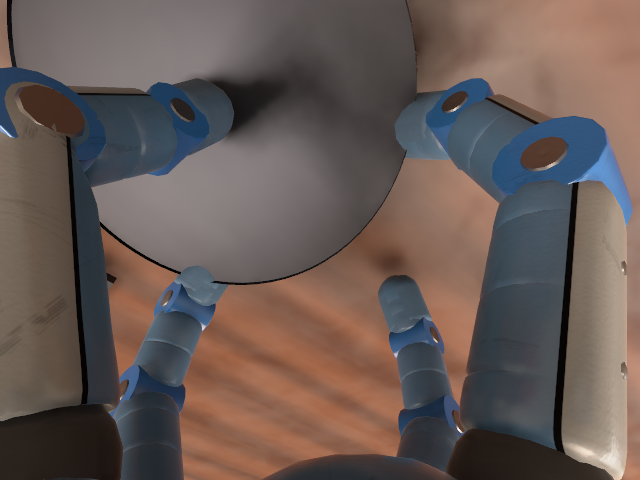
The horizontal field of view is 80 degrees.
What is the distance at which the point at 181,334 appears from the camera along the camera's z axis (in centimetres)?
13.2

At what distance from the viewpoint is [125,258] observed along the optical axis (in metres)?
0.186

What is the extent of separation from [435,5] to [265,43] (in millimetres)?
52

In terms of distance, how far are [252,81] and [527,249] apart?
0.088 metres

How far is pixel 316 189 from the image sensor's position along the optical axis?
12.0 cm

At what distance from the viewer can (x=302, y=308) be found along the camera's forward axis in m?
0.203

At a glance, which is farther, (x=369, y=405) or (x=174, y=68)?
(x=369, y=405)

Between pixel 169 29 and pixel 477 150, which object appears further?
pixel 169 29

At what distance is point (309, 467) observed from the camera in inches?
1.33

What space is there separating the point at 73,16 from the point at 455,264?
0.169m

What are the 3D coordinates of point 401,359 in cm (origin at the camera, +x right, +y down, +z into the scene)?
(3.1, 4.6, 14.6)

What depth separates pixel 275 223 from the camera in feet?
0.420

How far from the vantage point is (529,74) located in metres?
0.124

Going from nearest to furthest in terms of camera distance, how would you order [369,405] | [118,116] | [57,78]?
[118,116], [57,78], [369,405]

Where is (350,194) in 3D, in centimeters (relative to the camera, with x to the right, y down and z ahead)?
(0.9, -1.4, 11.9)

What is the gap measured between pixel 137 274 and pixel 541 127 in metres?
0.185

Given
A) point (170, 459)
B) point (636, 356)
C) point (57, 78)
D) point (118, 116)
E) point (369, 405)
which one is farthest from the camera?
point (369, 405)

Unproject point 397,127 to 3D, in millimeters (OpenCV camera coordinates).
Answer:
(22, -31, 107)

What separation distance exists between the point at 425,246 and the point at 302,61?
9.9 centimetres

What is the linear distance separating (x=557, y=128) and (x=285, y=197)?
7.8 cm

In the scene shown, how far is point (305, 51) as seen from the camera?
0.105m

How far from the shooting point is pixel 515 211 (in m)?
0.061

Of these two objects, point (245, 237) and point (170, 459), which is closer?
point (170, 459)
